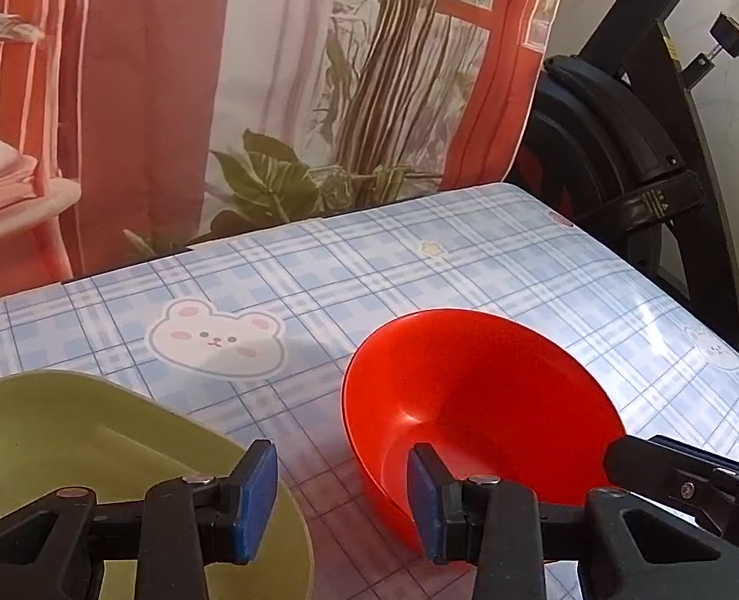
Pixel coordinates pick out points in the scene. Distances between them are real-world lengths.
Measured point to point, the spot at (32, 330) and the spot at (333, 157) are 14.5in apart.
Measured point to point, the checked tabletop at pixel (274, 291) and the green plate at pixel (43, 458) are 6.2in apart.
As for the green plate at pixel (43, 458) and the spot at (32, 330), the farther away is the spot at (32, 330).
The depth of the spot at (330, 120) is 20.4in.
The checked tabletop at pixel (274, 291) sits 12.0in from the camera.
